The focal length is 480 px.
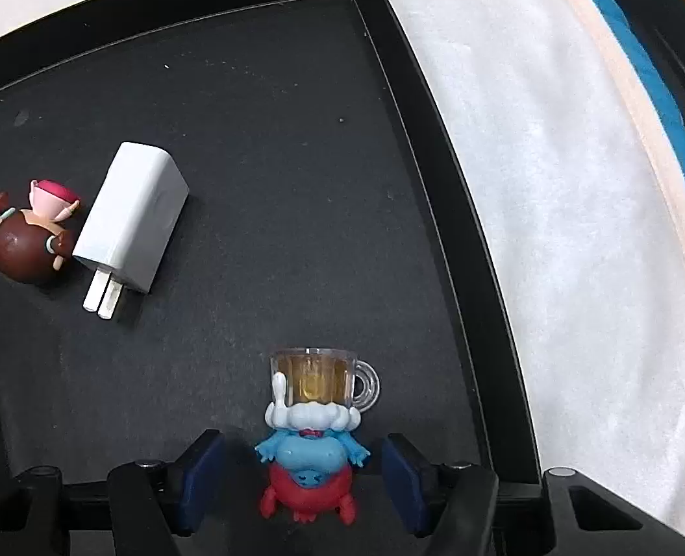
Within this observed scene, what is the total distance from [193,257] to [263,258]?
0.091 ft

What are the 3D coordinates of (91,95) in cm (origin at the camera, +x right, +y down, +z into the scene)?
(-12.2, -9.5, 20.8)

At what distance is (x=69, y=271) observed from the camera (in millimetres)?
179

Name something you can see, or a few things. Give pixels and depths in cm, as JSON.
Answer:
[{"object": "white charger", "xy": [133, 222], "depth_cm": 15.1}, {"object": "blue-and-red figurine", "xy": [308, 469], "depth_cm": 12.4}, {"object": "brown round-bodied figurine", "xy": [32, 235], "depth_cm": 15.6}, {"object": "black tray", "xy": [425, 112], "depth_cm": 17.6}]

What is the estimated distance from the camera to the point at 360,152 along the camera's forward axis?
0.648ft

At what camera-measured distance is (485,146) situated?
0.200m

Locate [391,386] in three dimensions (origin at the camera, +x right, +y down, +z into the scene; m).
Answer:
(0.018, 0.038, 0.170)

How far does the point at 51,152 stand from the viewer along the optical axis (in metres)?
0.198

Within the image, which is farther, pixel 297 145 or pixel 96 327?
pixel 297 145

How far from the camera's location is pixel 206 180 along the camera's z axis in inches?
7.57

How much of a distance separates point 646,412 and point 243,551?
166mm

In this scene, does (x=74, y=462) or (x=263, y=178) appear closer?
(x=74, y=462)

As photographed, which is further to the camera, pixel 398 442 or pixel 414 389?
pixel 414 389

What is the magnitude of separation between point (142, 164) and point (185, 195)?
2.8cm

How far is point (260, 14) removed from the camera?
0.223m

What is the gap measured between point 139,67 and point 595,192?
0.222 metres

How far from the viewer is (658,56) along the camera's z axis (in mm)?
269

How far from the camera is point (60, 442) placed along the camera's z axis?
0.517ft
